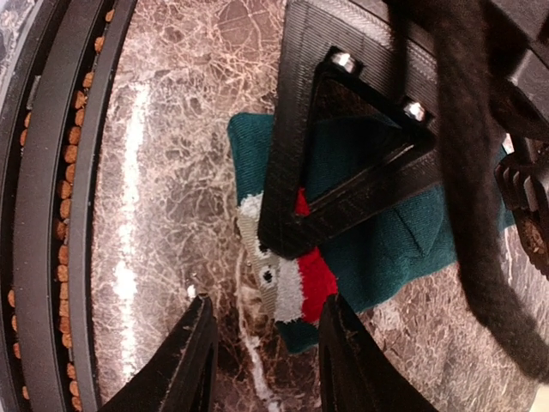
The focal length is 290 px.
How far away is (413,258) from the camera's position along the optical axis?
0.12 metres

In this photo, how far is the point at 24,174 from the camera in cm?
9.8

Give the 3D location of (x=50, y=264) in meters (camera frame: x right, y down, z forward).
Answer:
(-0.090, 0.024, 0.098)

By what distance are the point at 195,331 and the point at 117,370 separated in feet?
0.24

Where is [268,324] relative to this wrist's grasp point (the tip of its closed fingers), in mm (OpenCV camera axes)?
(0, 18, 33)

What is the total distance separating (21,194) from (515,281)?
0.938 feet

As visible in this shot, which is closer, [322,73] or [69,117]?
[322,73]

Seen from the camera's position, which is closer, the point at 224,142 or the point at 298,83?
the point at 298,83

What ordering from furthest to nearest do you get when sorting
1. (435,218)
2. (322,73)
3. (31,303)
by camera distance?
1. (435,218)
2. (31,303)
3. (322,73)

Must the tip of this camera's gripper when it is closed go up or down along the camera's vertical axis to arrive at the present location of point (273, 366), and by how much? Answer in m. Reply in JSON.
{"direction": "down", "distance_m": 0.037}

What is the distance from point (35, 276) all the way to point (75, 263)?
0.02 meters

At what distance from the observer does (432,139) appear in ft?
0.22

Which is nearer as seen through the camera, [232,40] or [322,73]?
[322,73]

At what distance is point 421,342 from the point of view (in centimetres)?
12.7

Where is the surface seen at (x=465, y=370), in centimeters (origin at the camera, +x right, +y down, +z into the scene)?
(12.2, 10.0, 13.2)

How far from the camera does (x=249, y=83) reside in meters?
0.12

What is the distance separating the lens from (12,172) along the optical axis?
0.10 metres

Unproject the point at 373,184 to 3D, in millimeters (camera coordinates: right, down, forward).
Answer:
(30, -6, 78)

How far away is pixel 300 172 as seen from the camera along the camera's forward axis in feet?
0.28

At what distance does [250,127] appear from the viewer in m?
0.11

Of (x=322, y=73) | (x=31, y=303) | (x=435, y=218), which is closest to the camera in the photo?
(x=322, y=73)

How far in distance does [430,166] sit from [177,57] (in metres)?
0.11

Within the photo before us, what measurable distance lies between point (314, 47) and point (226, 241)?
7.7cm

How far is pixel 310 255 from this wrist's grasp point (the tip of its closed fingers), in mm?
28

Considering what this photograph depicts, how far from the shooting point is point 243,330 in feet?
0.36

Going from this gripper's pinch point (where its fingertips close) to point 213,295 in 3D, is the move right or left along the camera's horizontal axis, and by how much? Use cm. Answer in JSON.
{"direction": "left", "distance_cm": 2.2}
